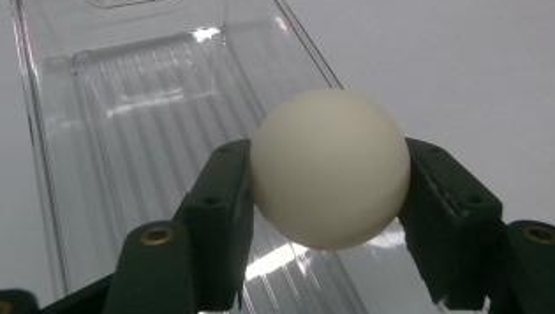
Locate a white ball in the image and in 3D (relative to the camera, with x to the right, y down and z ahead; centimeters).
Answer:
(330,168), at (0.9, 0.2, 6.8)

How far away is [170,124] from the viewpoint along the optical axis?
0.211 meters

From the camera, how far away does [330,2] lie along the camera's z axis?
28.1 centimetres

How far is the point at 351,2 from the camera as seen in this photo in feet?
0.930

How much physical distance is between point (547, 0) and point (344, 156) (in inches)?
14.04

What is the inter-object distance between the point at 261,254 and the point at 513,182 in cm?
15.1

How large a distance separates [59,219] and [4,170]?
0.133ft

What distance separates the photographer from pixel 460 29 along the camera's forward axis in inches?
11.12

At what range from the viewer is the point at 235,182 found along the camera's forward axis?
8.1cm

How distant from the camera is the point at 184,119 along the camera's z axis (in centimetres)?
21.4

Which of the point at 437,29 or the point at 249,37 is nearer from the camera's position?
the point at 249,37

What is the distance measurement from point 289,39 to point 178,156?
0.368 ft

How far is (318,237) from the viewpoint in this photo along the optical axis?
79mm

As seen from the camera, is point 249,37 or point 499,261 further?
point 249,37

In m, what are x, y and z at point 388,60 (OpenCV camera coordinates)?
(0.076, -0.065, 0.256)

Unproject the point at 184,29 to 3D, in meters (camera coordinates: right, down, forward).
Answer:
(-0.060, -0.083, 0.248)

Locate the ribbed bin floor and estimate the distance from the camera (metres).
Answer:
[134, 127], 0.208 metres

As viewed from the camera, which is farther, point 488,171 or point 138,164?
point 488,171

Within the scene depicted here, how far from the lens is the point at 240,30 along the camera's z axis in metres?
0.254
